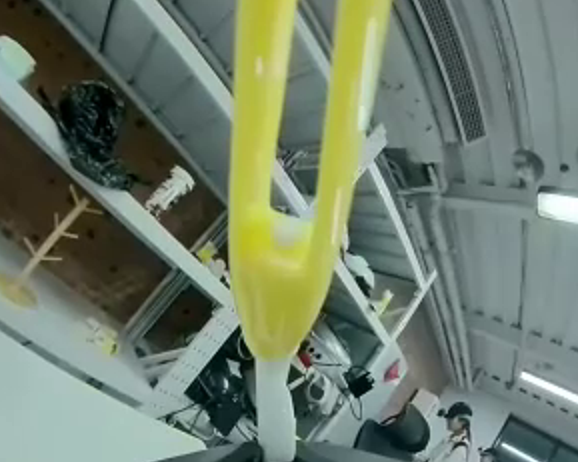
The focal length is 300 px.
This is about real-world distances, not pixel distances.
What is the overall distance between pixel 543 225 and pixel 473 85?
4.130 ft

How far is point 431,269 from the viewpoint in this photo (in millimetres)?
2672

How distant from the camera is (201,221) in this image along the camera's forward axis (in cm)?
155.8

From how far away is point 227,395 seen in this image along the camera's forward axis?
3.550ft

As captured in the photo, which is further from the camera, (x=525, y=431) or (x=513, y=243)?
(x=525, y=431)

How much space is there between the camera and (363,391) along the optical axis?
1.397 metres

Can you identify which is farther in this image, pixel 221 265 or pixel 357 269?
pixel 357 269

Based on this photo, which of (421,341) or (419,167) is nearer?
(419,167)

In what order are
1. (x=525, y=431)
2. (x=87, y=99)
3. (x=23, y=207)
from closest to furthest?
(x=87, y=99)
(x=23, y=207)
(x=525, y=431)

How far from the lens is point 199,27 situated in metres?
1.330

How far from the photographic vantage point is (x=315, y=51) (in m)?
1.067

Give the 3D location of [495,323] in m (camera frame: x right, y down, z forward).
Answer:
(2.483, 0.996, 3.139)

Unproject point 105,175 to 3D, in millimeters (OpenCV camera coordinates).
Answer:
(-449, -154, 682)

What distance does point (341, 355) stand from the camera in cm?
142.7

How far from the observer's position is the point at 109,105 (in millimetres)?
765

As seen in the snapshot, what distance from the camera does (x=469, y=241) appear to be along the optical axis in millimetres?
2679

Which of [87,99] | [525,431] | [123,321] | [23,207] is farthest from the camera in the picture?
[525,431]

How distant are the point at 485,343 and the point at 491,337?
0.661m

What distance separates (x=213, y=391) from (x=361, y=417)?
1038 millimetres

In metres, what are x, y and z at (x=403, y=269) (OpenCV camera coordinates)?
(0.692, 0.215, 1.777)

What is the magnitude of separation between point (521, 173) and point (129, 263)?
211.2cm

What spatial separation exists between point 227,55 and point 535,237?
2.510m

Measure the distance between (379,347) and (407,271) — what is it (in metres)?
0.488
